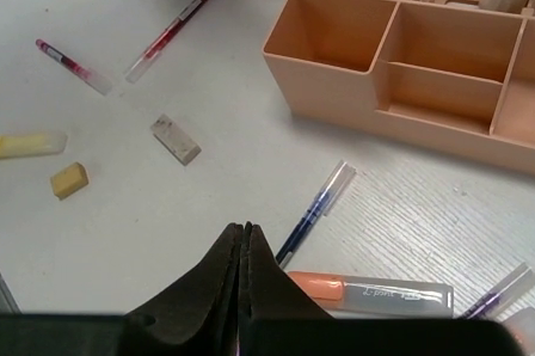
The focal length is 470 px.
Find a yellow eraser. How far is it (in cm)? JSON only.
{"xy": [71, 179], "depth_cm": 44.9}
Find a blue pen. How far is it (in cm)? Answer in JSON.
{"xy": [344, 171], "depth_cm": 37.7}
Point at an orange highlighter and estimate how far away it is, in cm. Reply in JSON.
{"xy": [344, 295], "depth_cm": 32.7}
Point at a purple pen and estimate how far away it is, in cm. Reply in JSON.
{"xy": [522, 278], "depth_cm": 30.9}
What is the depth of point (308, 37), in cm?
39.8
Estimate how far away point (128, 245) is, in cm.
41.4
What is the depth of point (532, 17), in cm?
28.3
